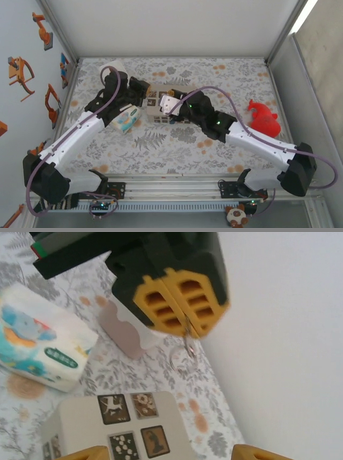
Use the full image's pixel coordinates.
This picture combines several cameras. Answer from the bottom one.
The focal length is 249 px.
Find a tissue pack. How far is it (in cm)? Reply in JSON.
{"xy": [24, 346], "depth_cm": 31.1}
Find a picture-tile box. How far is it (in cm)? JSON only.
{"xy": [131, 451], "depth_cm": 30.0}
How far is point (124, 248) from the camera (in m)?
0.11
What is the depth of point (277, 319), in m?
0.58
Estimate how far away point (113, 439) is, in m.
0.29
